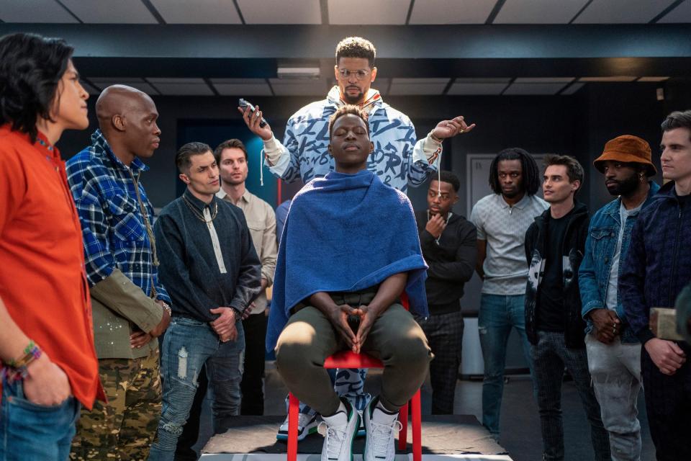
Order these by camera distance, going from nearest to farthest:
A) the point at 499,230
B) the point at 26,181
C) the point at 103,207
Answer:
1. the point at 26,181
2. the point at 103,207
3. the point at 499,230

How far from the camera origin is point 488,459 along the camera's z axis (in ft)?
8.09

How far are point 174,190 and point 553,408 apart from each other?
596cm

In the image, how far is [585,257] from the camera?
9.85ft

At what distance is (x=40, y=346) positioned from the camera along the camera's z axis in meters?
1.33

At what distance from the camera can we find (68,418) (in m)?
1.39

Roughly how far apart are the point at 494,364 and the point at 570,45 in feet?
11.7

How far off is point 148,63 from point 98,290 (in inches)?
181

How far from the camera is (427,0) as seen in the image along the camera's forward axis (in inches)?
206

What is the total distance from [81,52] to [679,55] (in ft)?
18.5

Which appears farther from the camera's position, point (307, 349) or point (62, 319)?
point (307, 349)

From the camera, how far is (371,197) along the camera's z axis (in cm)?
240

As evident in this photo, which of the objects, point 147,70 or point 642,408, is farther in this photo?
point 147,70

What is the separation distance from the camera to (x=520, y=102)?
8.07 m

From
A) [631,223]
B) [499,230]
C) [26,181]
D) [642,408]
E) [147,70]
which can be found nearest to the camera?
[26,181]

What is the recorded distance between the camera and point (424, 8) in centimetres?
540

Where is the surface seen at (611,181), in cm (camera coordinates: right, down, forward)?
(126, -23, 288)

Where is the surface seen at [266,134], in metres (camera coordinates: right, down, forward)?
(-0.34, -0.42, 2.65)

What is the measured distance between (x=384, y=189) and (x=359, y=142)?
8.4 inches

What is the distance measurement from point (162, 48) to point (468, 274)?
148 inches

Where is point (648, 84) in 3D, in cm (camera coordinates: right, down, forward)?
(372, -179, 747)

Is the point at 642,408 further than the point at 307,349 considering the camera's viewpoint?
Yes

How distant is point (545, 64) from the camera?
5.96 metres
